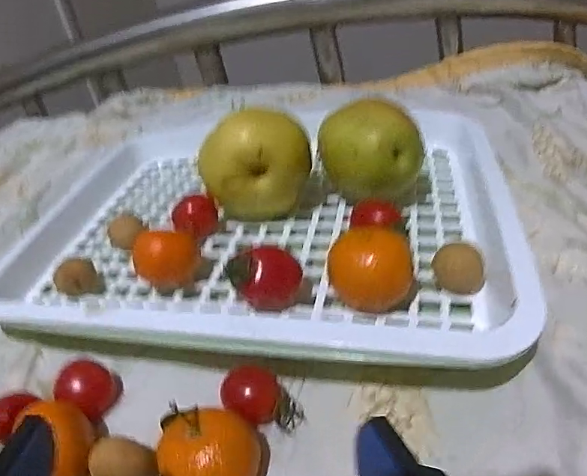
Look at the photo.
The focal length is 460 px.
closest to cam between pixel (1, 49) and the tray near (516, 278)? the tray near (516, 278)
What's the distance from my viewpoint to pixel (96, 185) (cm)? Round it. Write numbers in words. thirty-six centimetres
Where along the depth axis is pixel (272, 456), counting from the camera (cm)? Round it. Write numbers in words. seventeen centimetres
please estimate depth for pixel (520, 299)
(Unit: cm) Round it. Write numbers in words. eighteen centimetres
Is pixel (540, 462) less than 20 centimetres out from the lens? yes
